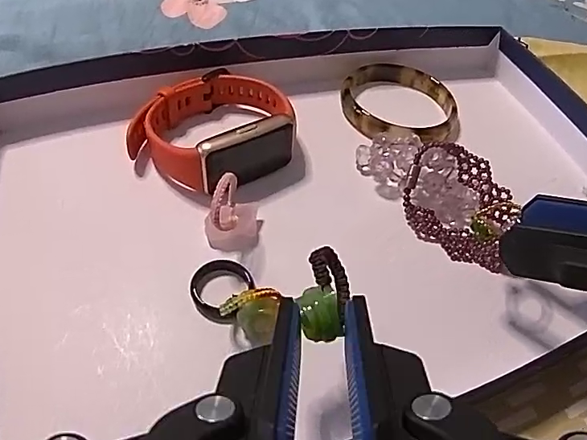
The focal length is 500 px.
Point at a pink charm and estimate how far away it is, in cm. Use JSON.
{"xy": [231, 225], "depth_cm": 17.9}
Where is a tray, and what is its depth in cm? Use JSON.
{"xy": [65, 320], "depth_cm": 15.2}
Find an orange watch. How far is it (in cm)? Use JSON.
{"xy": [262, 145], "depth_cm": 19.8}
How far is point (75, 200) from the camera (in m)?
0.188
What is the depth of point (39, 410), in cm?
12.8
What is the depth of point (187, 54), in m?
0.227
